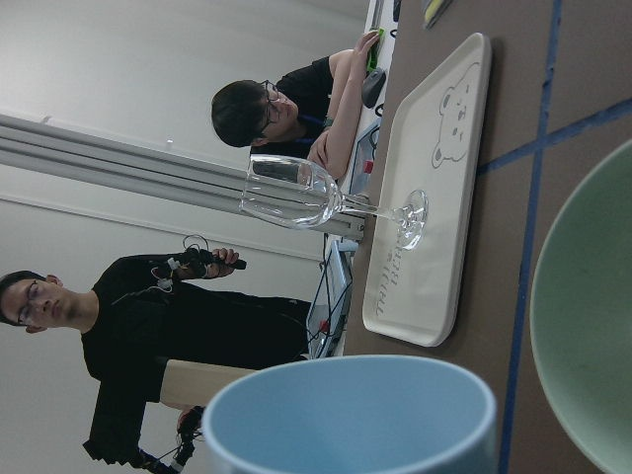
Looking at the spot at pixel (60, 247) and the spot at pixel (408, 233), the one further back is the spot at pixel (60, 247).
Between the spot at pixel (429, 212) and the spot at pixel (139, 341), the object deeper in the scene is the spot at pixel (139, 341).
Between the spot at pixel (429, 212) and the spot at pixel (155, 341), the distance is 93 centimetres.
